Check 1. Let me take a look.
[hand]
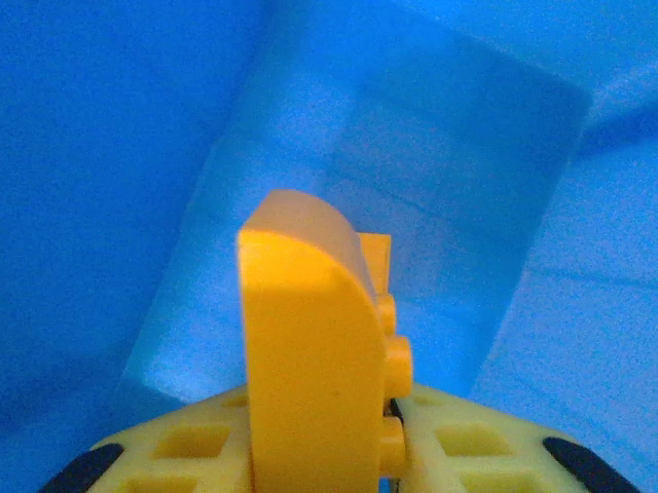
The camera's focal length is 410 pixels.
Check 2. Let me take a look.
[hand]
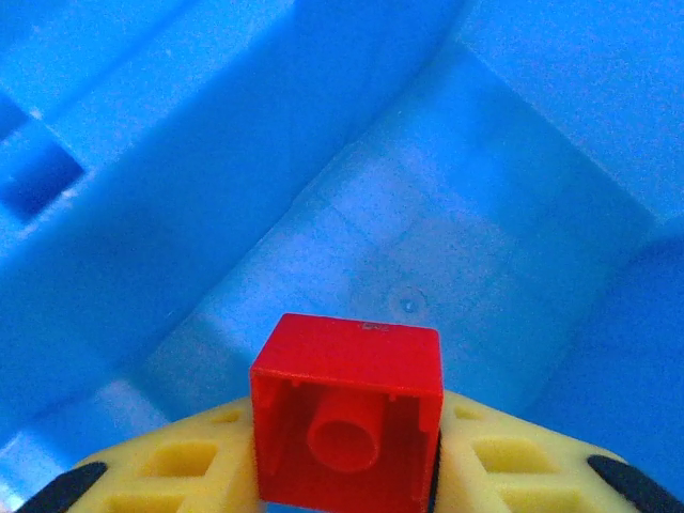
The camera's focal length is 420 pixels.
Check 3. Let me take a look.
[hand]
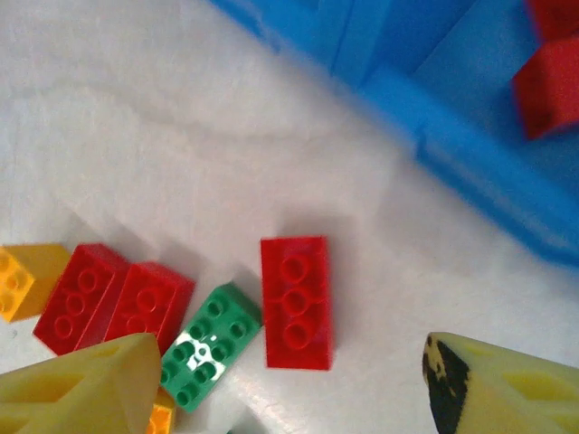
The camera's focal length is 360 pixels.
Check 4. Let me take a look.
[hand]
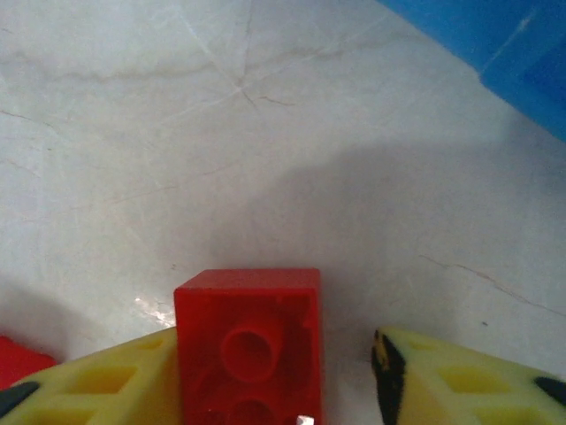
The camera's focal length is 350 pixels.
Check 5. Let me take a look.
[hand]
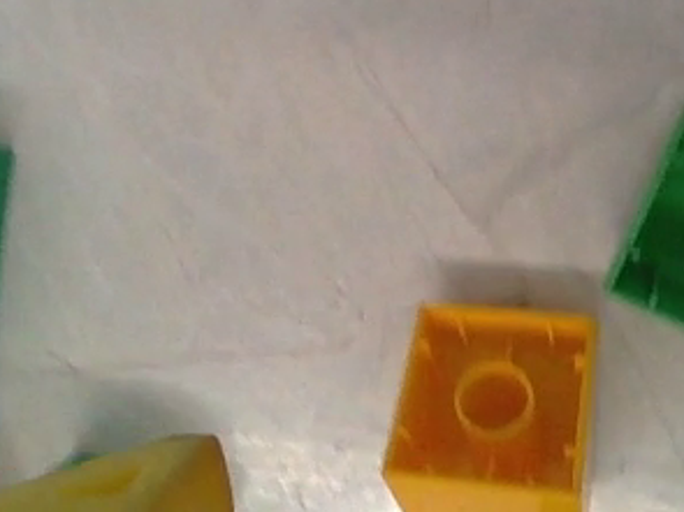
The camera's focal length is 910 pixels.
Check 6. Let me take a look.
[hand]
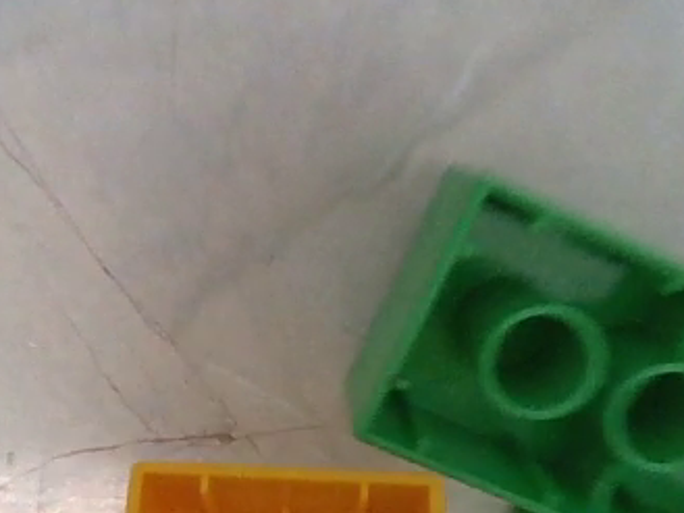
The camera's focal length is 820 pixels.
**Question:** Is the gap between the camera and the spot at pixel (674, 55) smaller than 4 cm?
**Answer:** No.

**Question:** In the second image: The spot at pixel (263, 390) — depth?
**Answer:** 7.1 cm.

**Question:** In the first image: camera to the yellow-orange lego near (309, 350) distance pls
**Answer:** 5.2 cm.

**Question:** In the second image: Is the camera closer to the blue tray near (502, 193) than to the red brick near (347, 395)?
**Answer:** No.

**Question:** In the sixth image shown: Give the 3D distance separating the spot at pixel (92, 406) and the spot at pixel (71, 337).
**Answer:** 1.0 cm.

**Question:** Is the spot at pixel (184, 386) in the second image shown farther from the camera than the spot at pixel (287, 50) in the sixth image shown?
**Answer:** Yes.

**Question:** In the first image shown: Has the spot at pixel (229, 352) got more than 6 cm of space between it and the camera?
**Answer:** Yes.

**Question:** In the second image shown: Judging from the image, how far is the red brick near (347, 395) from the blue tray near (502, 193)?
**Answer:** 14.1 cm.

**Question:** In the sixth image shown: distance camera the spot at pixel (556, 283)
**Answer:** 10.4 cm.

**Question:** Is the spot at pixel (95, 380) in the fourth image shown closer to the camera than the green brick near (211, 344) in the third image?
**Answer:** Yes.

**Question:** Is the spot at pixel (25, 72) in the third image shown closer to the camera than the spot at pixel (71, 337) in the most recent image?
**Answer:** No.

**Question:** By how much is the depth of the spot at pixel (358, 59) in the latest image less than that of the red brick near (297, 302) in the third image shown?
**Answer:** 7.0 cm.

